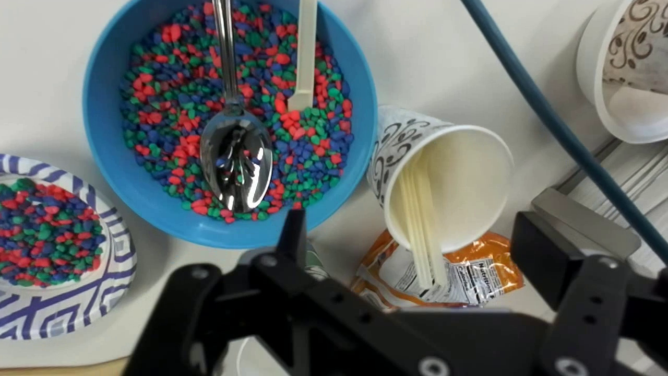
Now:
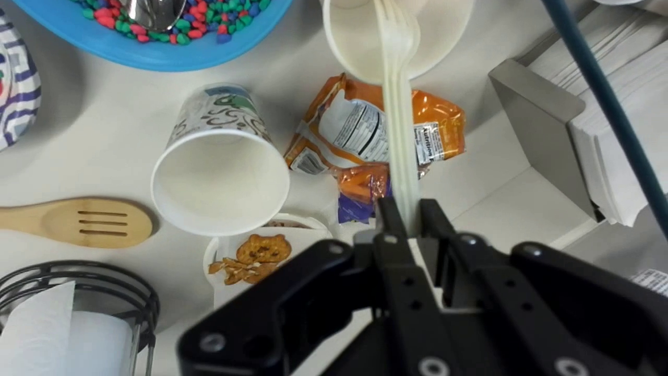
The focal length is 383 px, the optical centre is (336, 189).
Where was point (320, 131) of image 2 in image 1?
[380, 276]
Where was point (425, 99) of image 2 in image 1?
hidden
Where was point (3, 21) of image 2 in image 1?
[115, 217]
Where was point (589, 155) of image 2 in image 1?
hidden
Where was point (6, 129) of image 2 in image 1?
[102, 303]
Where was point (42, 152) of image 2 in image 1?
[124, 312]
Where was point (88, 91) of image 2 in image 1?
[171, 256]
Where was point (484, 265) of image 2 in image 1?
on the gripper
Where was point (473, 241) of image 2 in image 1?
on the gripper
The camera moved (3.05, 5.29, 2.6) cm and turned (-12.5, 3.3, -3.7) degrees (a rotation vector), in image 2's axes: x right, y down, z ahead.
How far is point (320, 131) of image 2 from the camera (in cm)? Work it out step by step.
Match in image 1: (380, 276)
Lens distortion: small
With the camera's turn undone = (380, 276) rotated by (12.5, -3.3, 3.7) degrees = (354, 193)
Disparity in y = 193 − 131 = 62 px
Pixels from centre = 193 − 189 = 4 px
Depth = (focal length × move down − pixels from centre × move ahead) ÷ disparity = (383 × 5.29 − 4 × 2.6) ÷ 62 = (2026.07 − 10.4) ÷ 62 = 2015.67 ÷ 62 = 32.5 cm
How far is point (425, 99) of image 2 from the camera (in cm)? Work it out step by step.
Match in image 1: hidden, so can't triangulate
Depth by eye ≈ 34.3 cm
